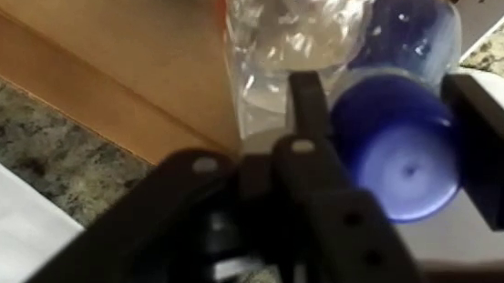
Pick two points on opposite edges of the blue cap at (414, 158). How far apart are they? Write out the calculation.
True size ≈ 3.5 cm
Edges: (346, 90), (452, 196)
Apparent size = sqrt((452 - 346)^2 + (196 - 90)^2) = 150 px
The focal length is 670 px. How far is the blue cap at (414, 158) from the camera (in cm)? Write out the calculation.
Distance = focal length * true size / apparent size = 670 * 3.5 / 150 = 15.6 cm
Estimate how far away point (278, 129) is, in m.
0.197
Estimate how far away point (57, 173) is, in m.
0.382
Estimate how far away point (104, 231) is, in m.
0.101
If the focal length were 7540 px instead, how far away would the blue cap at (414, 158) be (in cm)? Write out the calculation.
Distance = focal length * true size / apparent size = 7540 * 3.5 / 150 = 175.9 cm
